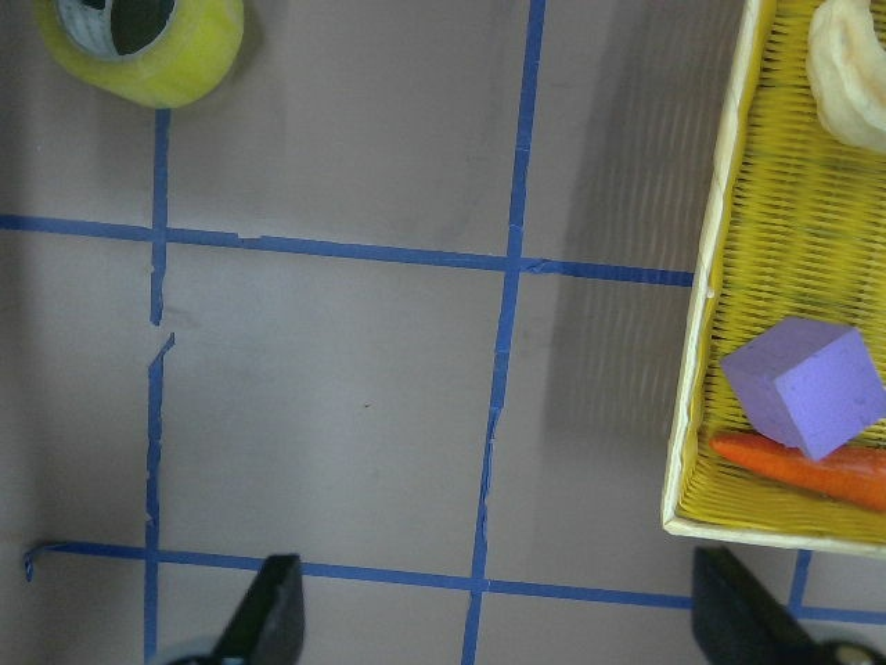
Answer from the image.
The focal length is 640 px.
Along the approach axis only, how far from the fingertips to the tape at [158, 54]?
23.1 cm
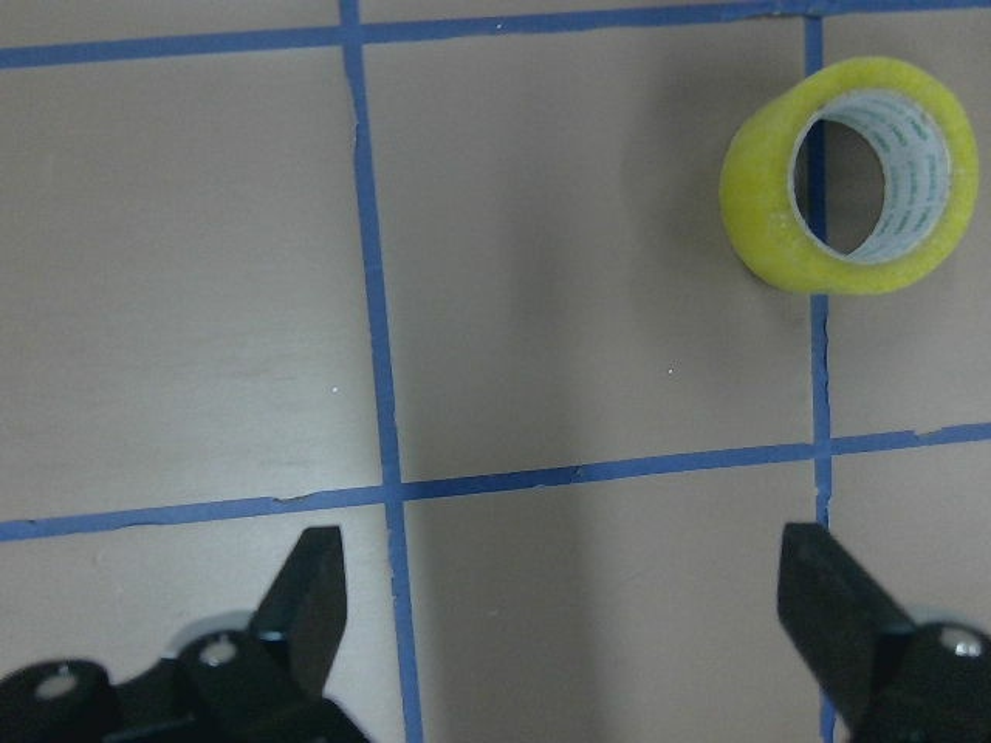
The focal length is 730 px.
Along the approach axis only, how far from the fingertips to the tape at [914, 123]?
22.4 cm
